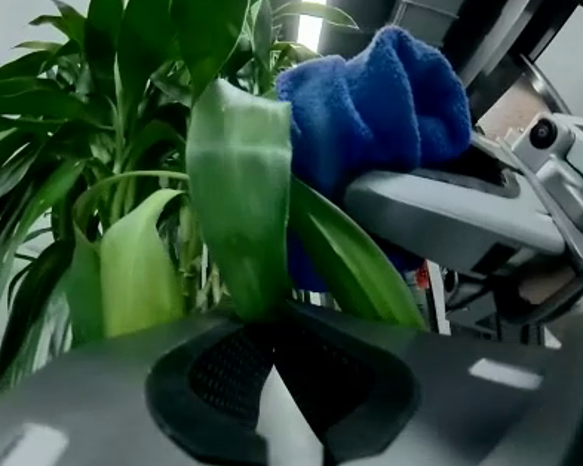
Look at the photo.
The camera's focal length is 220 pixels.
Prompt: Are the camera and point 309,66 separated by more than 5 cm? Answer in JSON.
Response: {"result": true}

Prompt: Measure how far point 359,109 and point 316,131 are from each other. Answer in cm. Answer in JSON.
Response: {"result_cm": 1.6}

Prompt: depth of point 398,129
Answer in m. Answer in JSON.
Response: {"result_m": 0.065}

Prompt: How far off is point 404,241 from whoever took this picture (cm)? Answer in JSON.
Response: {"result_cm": 8.1}

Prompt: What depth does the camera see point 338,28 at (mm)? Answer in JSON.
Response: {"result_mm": 1577}

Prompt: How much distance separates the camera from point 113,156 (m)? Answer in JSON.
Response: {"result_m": 0.196}

